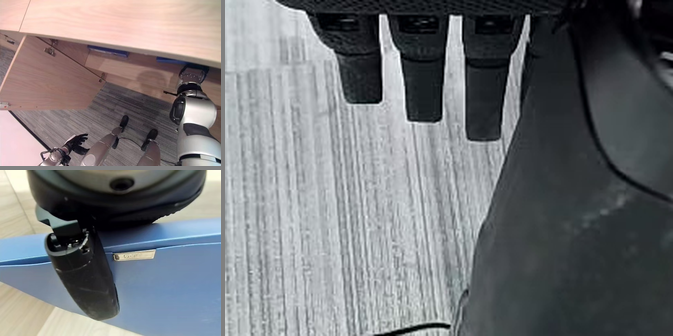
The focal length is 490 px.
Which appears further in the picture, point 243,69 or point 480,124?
point 243,69

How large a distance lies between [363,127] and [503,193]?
0.642 metres

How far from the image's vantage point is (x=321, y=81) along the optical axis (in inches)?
27.88

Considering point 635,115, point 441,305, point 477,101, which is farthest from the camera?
point 441,305

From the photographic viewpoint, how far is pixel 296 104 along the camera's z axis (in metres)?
0.707

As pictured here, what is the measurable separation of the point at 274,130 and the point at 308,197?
4.22 inches

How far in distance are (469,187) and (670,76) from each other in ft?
2.082

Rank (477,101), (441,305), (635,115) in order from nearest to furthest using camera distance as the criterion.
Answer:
(635,115), (477,101), (441,305)

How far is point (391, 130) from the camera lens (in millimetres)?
696

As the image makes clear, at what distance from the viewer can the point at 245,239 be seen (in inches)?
27.18

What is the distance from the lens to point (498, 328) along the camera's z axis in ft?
0.253

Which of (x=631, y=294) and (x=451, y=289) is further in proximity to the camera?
(x=451, y=289)

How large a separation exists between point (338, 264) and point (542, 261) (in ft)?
2.119

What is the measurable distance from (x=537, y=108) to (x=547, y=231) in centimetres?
1.6

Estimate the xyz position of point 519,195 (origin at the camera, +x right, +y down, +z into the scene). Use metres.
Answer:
(0.010, 0.004, 0.068)

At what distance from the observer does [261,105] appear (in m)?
0.709

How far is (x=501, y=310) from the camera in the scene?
2.97 inches

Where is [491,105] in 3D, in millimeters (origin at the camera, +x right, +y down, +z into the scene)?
(15, -22, 174)

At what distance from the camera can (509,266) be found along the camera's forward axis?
7.2cm

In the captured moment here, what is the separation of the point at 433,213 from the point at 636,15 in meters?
0.636

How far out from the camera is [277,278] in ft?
2.242

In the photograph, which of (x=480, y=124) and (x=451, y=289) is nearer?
(x=480, y=124)

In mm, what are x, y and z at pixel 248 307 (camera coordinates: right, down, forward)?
(-258, 176, 681)
